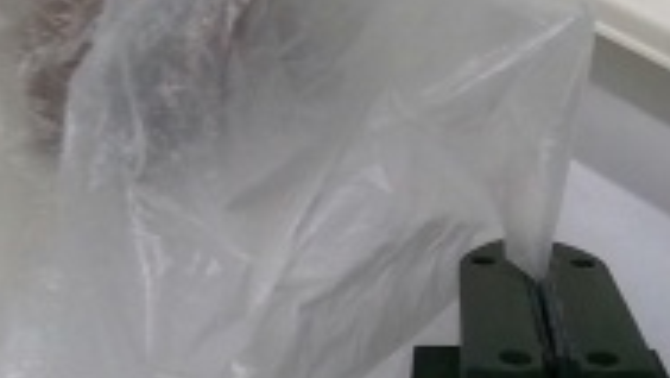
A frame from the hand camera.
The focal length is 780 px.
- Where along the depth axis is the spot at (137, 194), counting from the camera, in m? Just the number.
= 0.140
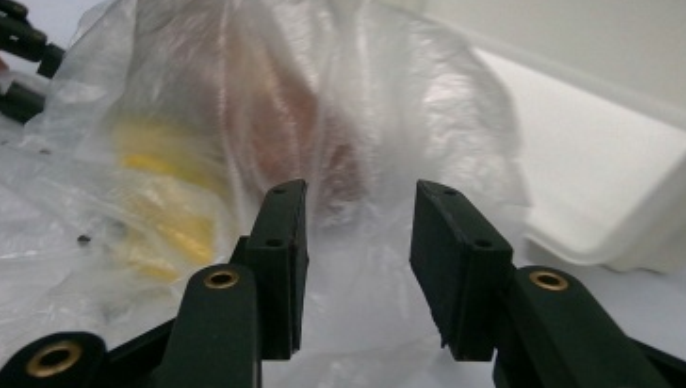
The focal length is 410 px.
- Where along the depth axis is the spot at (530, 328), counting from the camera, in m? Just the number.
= 0.063
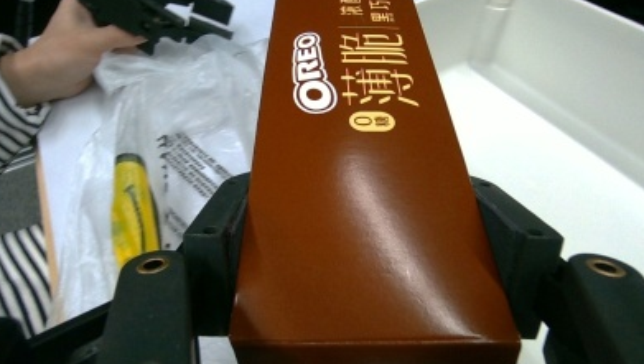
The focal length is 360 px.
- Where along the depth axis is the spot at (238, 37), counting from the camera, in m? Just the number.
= 0.411
